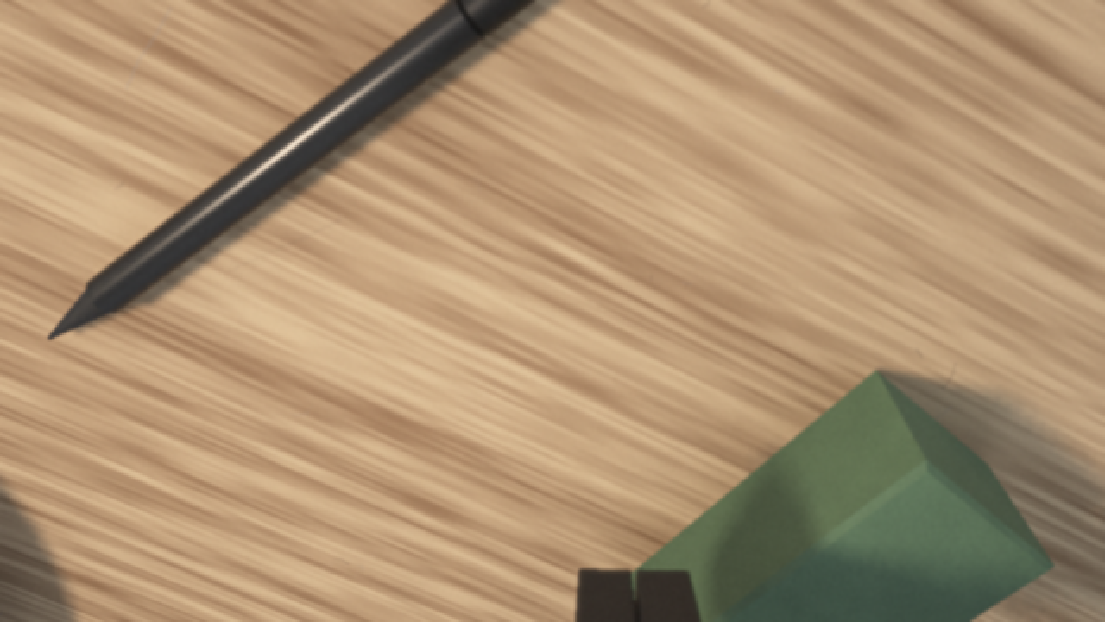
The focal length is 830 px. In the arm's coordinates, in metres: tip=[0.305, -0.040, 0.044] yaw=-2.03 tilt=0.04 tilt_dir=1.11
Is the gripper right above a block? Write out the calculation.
Block: at (860, 526)
Where the gripper would land: (627, 449)
Gap right in the picture ≈ 0.038 m
Gap up in the picture ≈ 0.009 m, after correcting for the viewing angle (in raw pixels, the point is below the landing spot)
Picture right, in the arm's axes = (cos(yaw), sin(yaw)) = (cos(-2.03), sin(-2.03)) = (-0.443, -0.896)
Picture up, in the arm's axes = (-sin(yaw), cos(yaw)) = (0.896, -0.443)
Move = gap right × picture right + gap up × picture up = 0.038 × (-0.443, -0.896) + 0.009 × (0.896, -0.443) = (-0.009, -0.038) m
Goal = tip + move = (0.305, -0.040) + (-0.009, -0.038) = (0.296, -0.078) m
Distance to move = √((-0.009)² + (-0.038)²) = 0.039 m
Lined up (within 0.02 m)? 0.039 ≥ 0.02, so no
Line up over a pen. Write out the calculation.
Pen: at (292, 152)
Where the gripper would land: (627, 449)
Gap right in the picture ≈ -0.058 m
Gap up in the picture ≈ 0.063 m
Picture right, in the arm's axes = (cos(yaw), sin(yaw)) = (cos(-2.03), sin(-2.03)) = (-0.443, -0.896)
Picture up, in the arm's axes = (-sin(yaw), cos(yaw)) = (0.896, -0.443)
Move = gap right × picture right + gap up × picture up = -0.058 × (-0.443, -0.896) + 0.063 × (0.896, -0.443) = (0.082, 0.024) m
Goal = tip + move = (0.305, -0.040) + (0.082, 0.024) = (0.387, -0.016) m
Distance to move = √(0.082² + 0.024²) = 0.085 m
Lined up before the move (within 0.02 m)? 0.085 ≥ 0.02, so no
